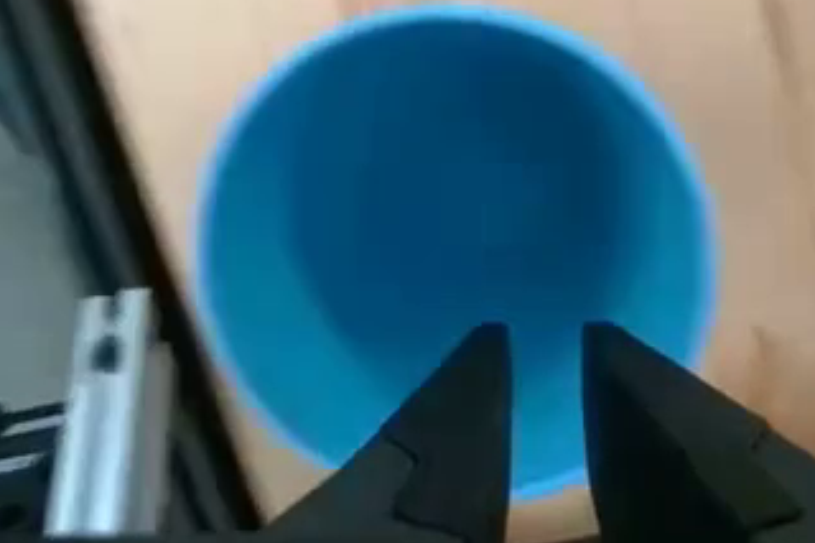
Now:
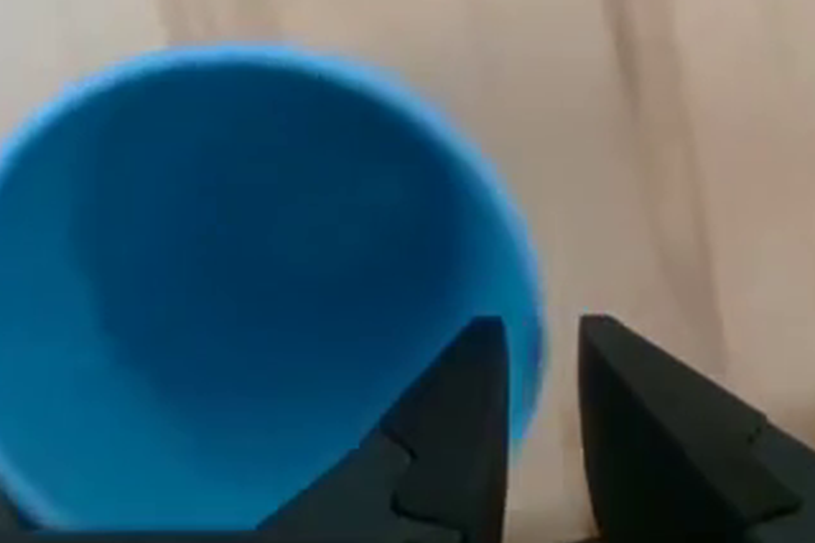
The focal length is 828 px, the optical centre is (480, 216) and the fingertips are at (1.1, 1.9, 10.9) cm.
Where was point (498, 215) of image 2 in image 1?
[675, 190]
